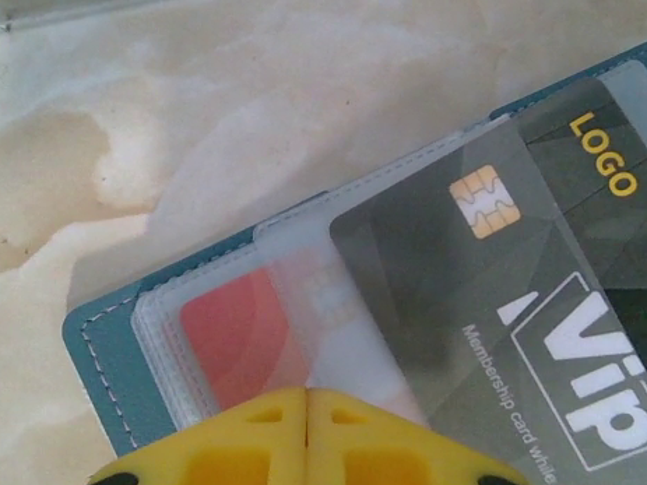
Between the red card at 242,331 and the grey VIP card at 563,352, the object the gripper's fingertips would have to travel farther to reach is the grey VIP card.
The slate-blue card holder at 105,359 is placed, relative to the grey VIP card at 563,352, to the left in this shot.
